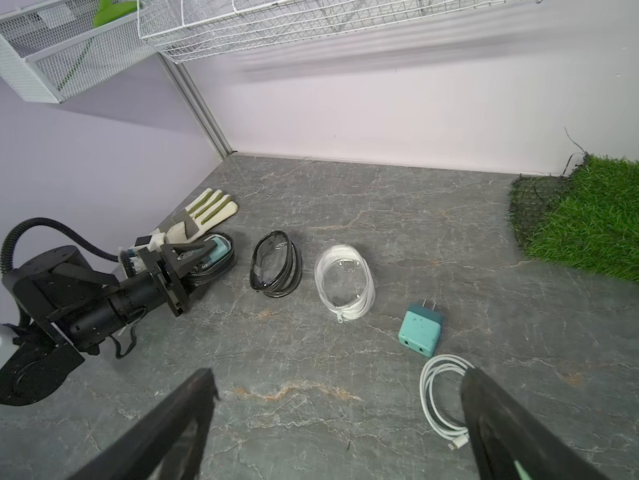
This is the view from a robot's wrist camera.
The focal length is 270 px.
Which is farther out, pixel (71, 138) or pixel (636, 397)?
pixel (71, 138)
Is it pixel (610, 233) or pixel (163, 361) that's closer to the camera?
pixel (610, 233)
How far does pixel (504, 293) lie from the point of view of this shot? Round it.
33 cm
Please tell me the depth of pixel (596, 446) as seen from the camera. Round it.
23 cm
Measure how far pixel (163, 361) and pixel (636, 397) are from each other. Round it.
57 cm
